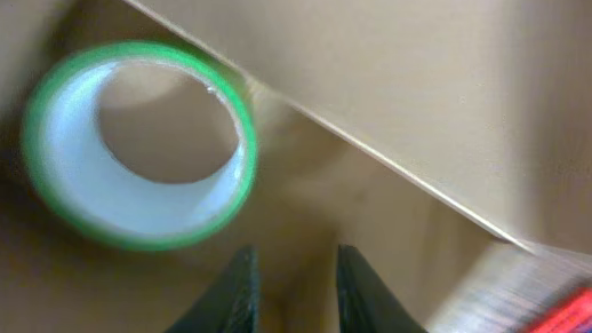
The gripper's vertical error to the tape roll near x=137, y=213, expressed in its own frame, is 4.3 cm down.
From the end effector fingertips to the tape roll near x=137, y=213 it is 11.7 cm.
